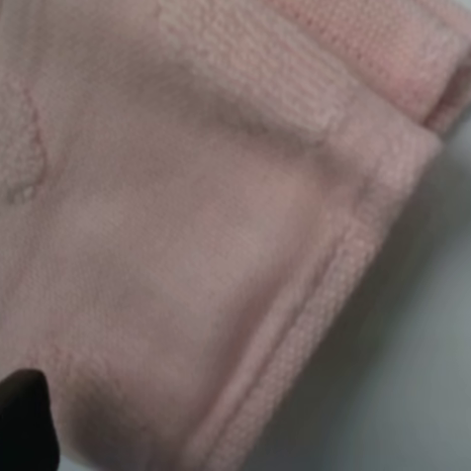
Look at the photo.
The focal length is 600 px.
Along the gripper frame's vertical axis, how far is the pink towel located at (167,224) from where the gripper points? 29 millimeters up
What's the approach-axis offset to the pink towel located at (167,224) from the fingertips? 13 millimeters
left/right distance from the fingertips to the pink towel located at (167,224) 20 millimeters to the left
